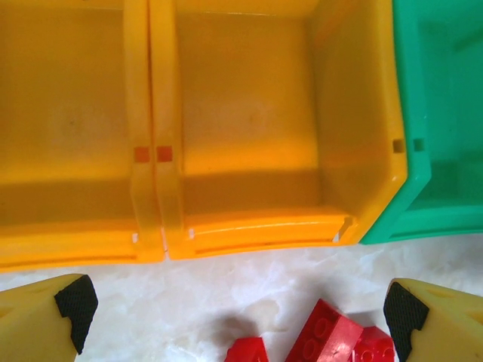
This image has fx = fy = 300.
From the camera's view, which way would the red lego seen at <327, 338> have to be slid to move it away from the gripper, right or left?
right
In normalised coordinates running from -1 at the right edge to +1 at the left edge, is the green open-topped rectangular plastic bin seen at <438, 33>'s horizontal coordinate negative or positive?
negative
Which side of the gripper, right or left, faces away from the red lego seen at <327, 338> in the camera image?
left
